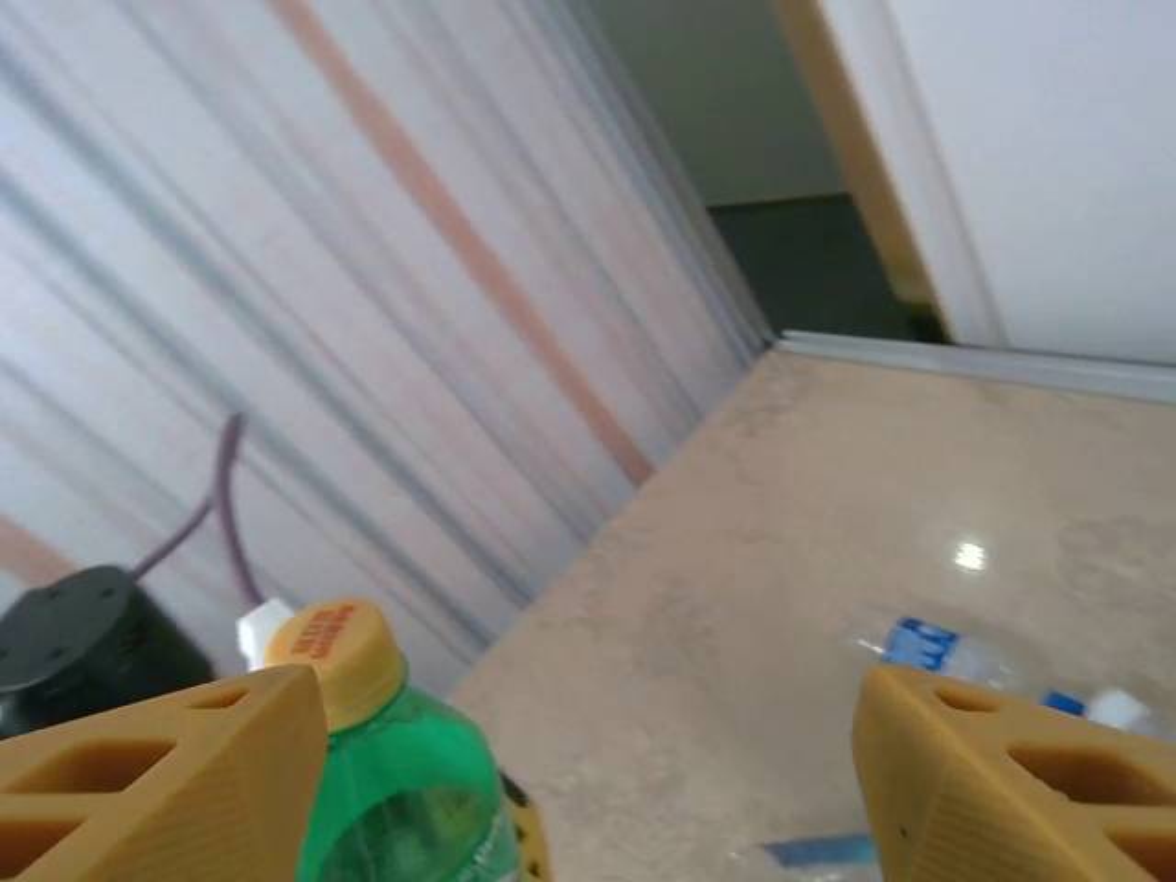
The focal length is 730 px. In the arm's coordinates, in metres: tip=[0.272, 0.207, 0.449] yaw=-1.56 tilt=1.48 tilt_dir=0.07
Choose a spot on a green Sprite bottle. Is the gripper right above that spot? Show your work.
Green Sprite bottle: at (410, 809)
Where the gripper would land: below the picture
Offset right in the picture ~ -0.095 m
Offset up in the picture ~ 0.043 m
Picture right, in the arm's axes = (cos(yaw), sin(yaw)) = (cos(-1.56), sin(-1.56)) = (0.011, -1.000)
Picture up, in the arm's axes = (-sin(yaw), cos(yaw)) = (1.000, 0.011)
Move = offset right * picture right + offset up * picture up = -0.095 * (0.011, -1.000) + 0.043 * (1.000, 0.011) = (0.042, 0.095) m
Goal = tip + move = (0.272, 0.207) + (0.042, 0.095) = (0.314, 0.302) m
Distance to move = sqrt(0.042**2 + 0.095**2) = 0.104 m
Lined up (within 0.02 m)? 0.104 >= 0.02, so no
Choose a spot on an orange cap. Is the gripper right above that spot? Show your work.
Orange cap: at (340, 638)
Where the gripper would land: below the picture
Offset right in the picture ~ -0.081 m
Offset up in the picture ~ 0.060 m
Picture right, in the arm's axes = (cos(yaw), sin(yaw)) = (cos(-1.56), sin(-1.56)) = (0.011, -1.000)
Picture up, in the arm's axes = (-sin(yaw), cos(yaw)) = (1.000, 0.011)
Move = offset right * picture right + offset up * picture up = -0.081 * (0.011, -1.000) + 0.060 * (1.000, 0.011) = (0.059, 0.082) m
Goal = tip + move = (0.272, 0.207) + (0.059, 0.082) = (0.331, 0.289) m
Distance to move = sqrt(0.059**2 + 0.082**2) = 0.101 m
Lined up (within 0.02 m)? 0.101 >= 0.02, so no
